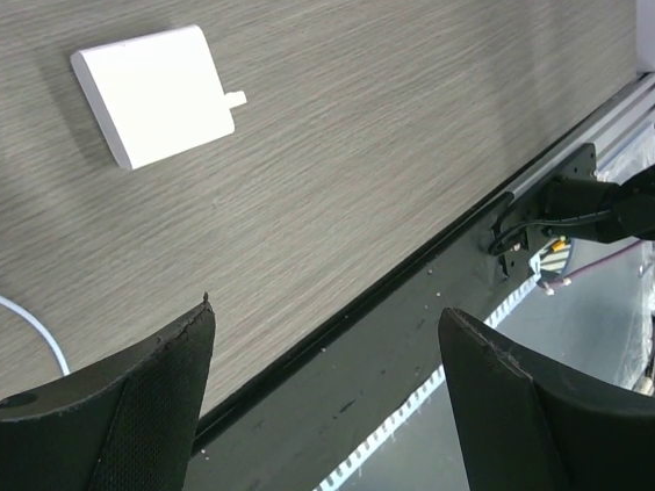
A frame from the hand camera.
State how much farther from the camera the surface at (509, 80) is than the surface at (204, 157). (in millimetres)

Looks like 159mm.

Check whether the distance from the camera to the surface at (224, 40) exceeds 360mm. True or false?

False

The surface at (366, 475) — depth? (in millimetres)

Looks like 403mm.

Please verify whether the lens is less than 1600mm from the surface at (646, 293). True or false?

True

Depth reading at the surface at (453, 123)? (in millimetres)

I'd estimate 385mm.

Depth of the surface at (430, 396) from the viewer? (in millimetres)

Its depth is about 438mm.

